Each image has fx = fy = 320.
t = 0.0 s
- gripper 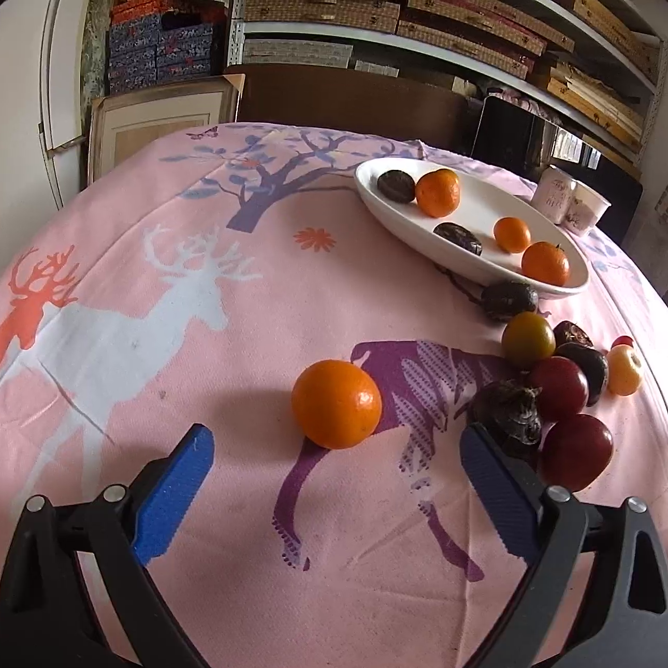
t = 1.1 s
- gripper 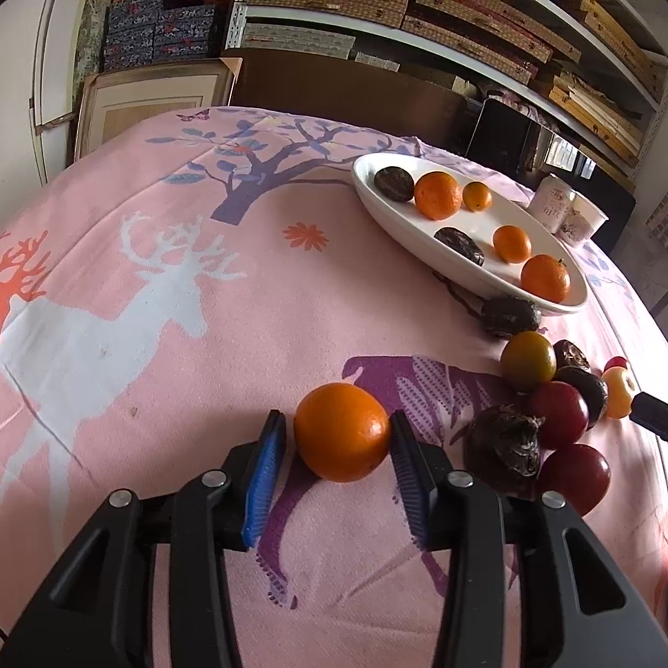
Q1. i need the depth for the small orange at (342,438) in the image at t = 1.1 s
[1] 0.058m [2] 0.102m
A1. 2

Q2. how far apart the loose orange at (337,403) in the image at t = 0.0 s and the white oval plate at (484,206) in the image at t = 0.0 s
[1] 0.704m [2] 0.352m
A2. 2

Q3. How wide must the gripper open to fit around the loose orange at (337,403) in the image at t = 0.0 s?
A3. 0.035m.

